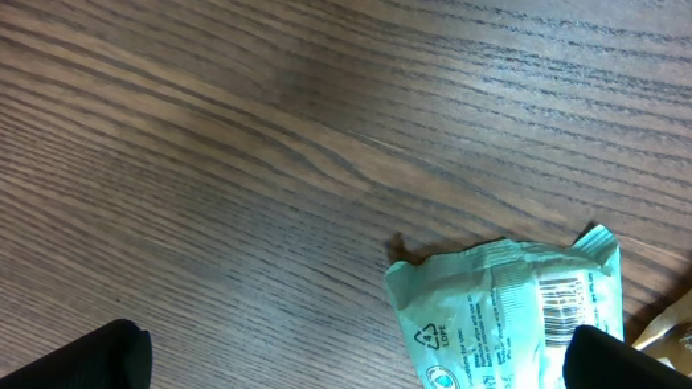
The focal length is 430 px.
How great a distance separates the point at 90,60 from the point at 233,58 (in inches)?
2.21

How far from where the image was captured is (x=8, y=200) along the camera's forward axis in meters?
0.183

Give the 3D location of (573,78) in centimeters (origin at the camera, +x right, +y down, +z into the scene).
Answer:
(7.6, -3.9, 14.2)

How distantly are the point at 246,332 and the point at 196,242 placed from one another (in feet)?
0.148

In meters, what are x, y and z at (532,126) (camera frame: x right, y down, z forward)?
(0.064, -0.024, 0.148)

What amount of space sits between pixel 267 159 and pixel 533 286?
0.344 ft

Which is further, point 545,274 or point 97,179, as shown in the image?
point 97,179

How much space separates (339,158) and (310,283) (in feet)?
0.177

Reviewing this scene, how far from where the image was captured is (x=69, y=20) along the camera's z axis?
0.158 meters

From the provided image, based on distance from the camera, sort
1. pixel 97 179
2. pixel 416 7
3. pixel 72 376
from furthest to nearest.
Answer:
pixel 97 179
pixel 416 7
pixel 72 376

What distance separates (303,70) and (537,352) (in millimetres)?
127

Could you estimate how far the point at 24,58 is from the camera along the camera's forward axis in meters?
0.164

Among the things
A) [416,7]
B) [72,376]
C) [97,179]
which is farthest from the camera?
[97,179]

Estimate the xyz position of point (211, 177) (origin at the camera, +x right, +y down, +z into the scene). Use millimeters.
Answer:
(-53, -6, 168)

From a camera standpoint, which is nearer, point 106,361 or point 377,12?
point 106,361

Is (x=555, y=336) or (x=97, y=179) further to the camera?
(x=97, y=179)

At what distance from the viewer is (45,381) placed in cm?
6.7

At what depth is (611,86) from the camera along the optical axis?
0.141 m

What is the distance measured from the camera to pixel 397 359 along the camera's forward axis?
0.180 metres

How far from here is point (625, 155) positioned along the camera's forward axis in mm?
146

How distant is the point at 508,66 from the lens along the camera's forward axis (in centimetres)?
14.3

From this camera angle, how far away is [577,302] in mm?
143

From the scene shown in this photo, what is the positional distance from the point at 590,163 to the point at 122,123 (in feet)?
0.570
